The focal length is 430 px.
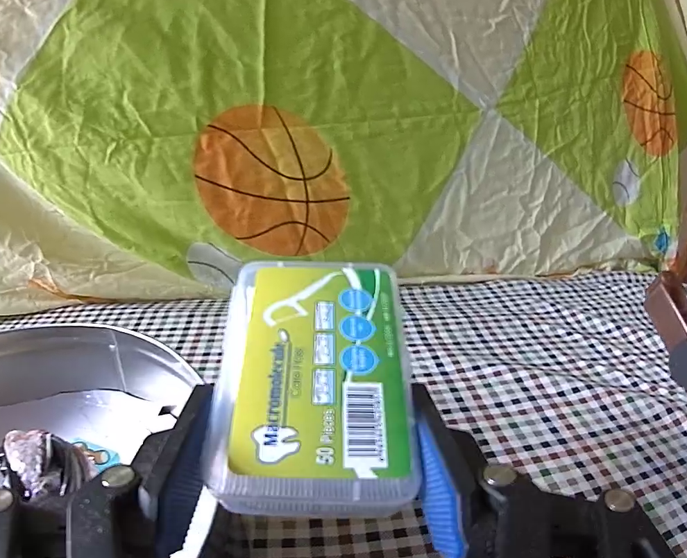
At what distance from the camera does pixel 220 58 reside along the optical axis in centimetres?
35.1

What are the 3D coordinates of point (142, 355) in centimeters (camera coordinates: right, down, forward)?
(-12.5, 4.8, 24.0)

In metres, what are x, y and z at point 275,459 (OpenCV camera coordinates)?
(-0.015, 0.041, 0.090)

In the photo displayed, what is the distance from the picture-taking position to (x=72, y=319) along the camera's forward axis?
1.307ft

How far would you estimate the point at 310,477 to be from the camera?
0.289ft

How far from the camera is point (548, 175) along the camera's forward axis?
470 millimetres

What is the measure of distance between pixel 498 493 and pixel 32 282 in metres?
0.50

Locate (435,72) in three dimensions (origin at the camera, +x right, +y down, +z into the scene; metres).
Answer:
(0.100, -0.217, 0.402)

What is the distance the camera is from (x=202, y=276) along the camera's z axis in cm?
44.7

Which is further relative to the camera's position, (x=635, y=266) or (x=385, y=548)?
(x=635, y=266)

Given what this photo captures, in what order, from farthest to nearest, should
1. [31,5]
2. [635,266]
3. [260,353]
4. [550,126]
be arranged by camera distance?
[635,266], [550,126], [31,5], [260,353]

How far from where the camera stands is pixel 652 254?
20.79 inches

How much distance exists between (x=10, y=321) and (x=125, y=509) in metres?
0.48

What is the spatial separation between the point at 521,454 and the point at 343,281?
7.39 inches

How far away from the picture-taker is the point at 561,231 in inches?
19.67

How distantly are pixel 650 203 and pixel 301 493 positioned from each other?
65.2 centimetres

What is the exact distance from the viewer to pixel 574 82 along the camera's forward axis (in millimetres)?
437

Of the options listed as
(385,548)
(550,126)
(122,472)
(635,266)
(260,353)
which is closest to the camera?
(122,472)

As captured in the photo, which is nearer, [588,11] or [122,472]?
[122,472]

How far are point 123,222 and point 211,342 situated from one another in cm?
16.3

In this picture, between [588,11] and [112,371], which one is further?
[588,11]

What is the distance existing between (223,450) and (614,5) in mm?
674

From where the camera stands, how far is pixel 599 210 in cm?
50.1
